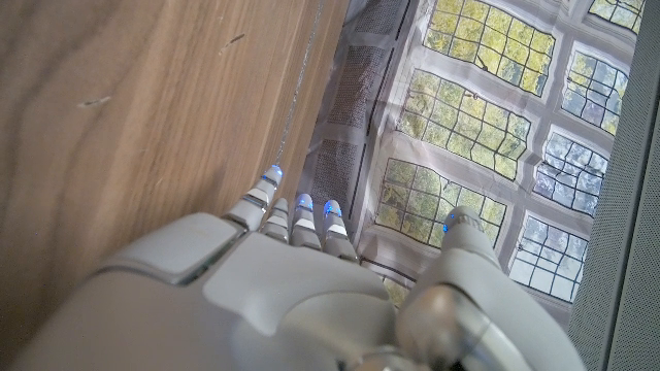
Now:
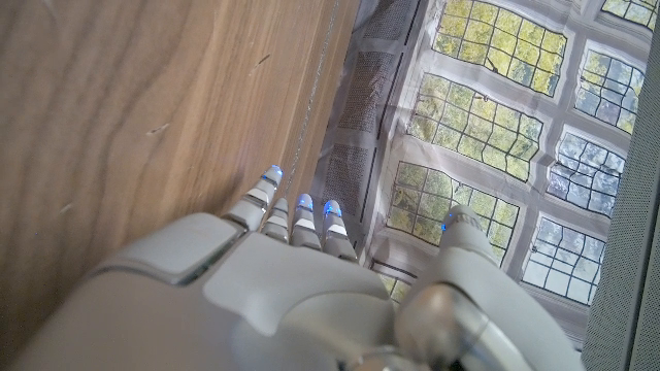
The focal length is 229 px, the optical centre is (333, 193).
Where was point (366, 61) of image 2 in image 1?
[356, 55]
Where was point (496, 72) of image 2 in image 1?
[486, 70]
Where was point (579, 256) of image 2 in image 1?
[562, 254]
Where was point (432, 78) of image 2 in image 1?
[422, 75]
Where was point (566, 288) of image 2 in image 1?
[550, 285]
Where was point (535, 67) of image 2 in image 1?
[524, 66]
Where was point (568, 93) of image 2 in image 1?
[556, 93]
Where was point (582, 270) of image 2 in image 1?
[565, 268]
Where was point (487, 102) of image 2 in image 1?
[476, 100]
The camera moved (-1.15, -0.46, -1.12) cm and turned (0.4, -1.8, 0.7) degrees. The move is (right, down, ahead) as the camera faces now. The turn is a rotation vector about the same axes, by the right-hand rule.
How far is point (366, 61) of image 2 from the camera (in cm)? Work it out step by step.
Match in image 1: (356, 55)
Lens distortion: small, but non-square pixels can throw off triangulation
Depth ≈ 61.5 cm
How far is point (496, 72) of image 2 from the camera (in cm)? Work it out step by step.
Match in image 1: (486, 70)
Lens distortion: small, but non-square pixels can throw off triangulation
Depth ≈ 58.9 cm
